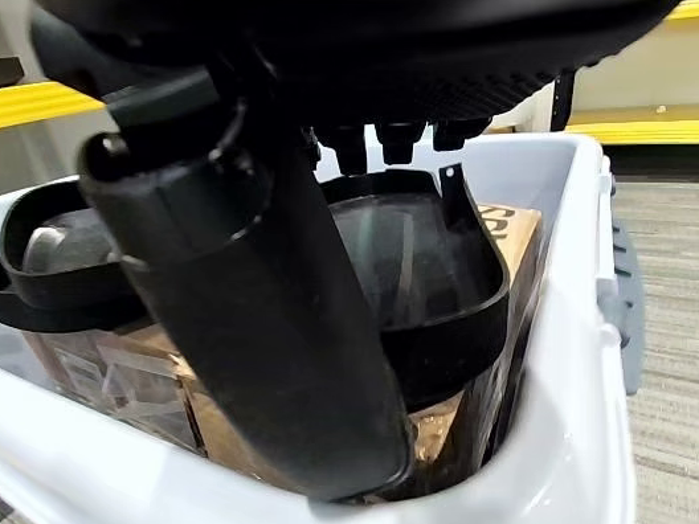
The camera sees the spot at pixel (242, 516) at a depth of 8.7 centimetres.
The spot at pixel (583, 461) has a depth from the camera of 8.8 centimetres.
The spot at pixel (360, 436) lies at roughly 7.8 centimetres from the camera.
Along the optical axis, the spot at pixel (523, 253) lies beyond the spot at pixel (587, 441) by 17.3 centimetres.
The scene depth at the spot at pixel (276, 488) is 9.5 centimetres.
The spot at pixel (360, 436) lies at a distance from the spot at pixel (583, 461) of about 5.2 centimetres.
